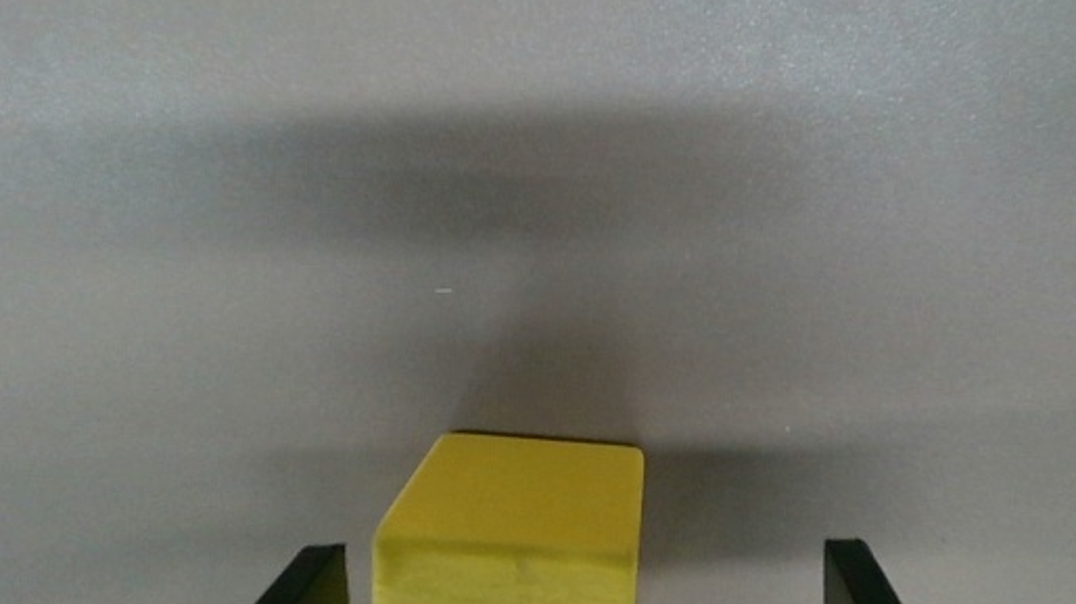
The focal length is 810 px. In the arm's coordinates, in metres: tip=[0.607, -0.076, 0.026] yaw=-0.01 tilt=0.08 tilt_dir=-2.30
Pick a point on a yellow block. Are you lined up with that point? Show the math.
Yellow block: pixel (515, 596)
Going straight down, the gripper lands at: (587, 556)
Gap right in the image: about -0.011 m
Gap up in the image: about 0.002 m
Image right, in the arm's axes = (cos(yaw), sin(yaw)) = (cos(-0.01), sin(-0.01)) = (1.000, -0.010)
Image up, in the arm's axes = (-sin(yaw), cos(yaw)) = (0.010, 1.000)
Move = gap right * image right + gap up * image up = -0.011 * (1.000, -0.010) + 0.002 * (0.010, 1.000) = (-0.011, 0.002) m
New position = tip + move = (0.607, -0.076) + (-0.011, 0.002) = (0.596, -0.074) m
Distance to move = sqrt((-0.011)^2 + 0.002^2) = 0.011 m
Lined up (within 0.02 m)? 0.011 < 0.02, so yes
